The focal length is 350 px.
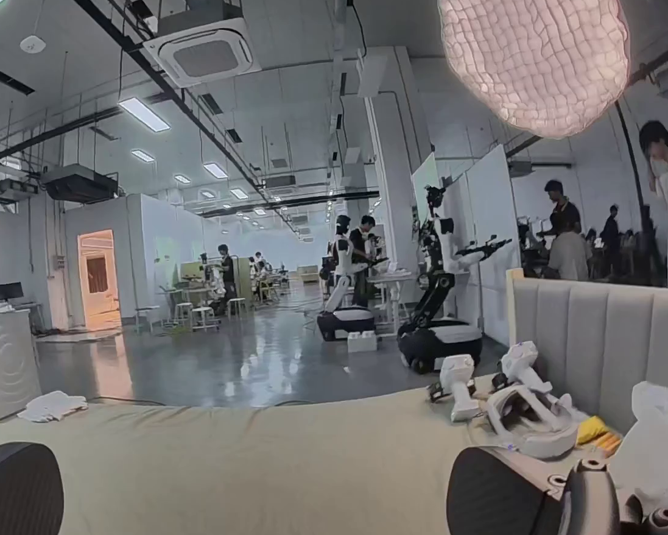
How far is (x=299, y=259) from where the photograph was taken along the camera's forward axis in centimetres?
739.6

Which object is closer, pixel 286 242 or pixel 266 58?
pixel 266 58

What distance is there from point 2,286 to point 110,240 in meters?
2.62

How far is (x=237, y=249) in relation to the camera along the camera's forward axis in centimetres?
734.8

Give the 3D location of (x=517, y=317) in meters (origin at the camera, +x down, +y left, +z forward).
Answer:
(0.172, -0.677, 1.160)

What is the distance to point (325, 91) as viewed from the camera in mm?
7016

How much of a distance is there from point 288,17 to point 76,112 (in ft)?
15.19

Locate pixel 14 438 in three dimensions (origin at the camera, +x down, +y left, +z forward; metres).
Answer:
(0.579, 1.024, 0.699)

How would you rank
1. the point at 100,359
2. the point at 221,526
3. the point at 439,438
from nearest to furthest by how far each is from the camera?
the point at 221,526 < the point at 439,438 < the point at 100,359

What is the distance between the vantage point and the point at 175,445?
826 mm

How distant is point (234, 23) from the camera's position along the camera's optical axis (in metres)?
2.56

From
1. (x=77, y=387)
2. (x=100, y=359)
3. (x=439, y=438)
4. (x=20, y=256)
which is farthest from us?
(x=20, y=256)

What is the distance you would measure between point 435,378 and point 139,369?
10.359ft

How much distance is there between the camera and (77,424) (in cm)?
89.0

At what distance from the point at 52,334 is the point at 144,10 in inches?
248.27

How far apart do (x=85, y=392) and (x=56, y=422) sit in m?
2.23

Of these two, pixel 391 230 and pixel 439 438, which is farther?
pixel 391 230

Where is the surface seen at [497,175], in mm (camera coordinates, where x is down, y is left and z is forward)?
(-779, -1427, 2753)

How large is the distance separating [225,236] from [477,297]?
5540mm

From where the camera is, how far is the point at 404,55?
19.920 feet

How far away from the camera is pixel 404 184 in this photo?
612.3cm

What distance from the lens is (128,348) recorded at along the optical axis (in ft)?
14.68

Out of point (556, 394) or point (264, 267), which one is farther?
point (264, 267)
